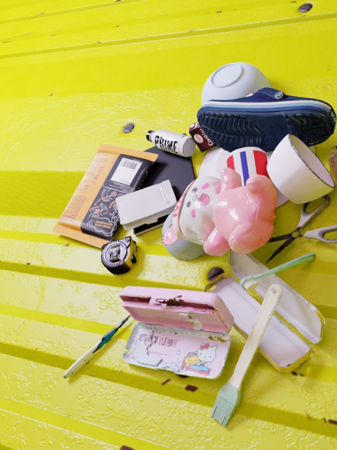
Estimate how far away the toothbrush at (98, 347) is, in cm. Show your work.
Edge pixels: (64, 378), (130, 316)
Actual size across the view ≈ 15.7 cm
Size in the image = √((130 - 64)² + (378 - 316)²) = 91 px
Focal length ≈ 570 px
Depth = focal length × actual size / size in the image = 570 × 15.7 / 91 = 98.3 cm
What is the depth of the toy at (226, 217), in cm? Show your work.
Edge pixels: (173, 213), (275, 213)
Actual size across the view ≈ 16.4 cm
Size in the image = 275 - 173 = 102 px
Depth = focal length × actual size / size in the image = 570 × 16.4 / 102 = 91.6 cm
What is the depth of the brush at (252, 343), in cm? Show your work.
Edge pixels: (281, 288), (217, 421)
Actual size across the view ≈ 21.4 cm
Size in the image = √((281 - 217)² + (421 - 288)²) = 148 px
Depth = focal length × actual size / size in the image = 570 × 21.4 / 148 = 82.4 cm
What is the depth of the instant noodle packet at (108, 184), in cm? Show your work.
Edge pixels: (130, 149), (79, 241)
Actual size across the view ≈ 21.4 cm
Size in the image = √((130 - 79)² + (241 - 149)²) = 105 px
Depth = focal length × actual size / size in the image = 570 × 21.4 / 105 = 116.2 cm
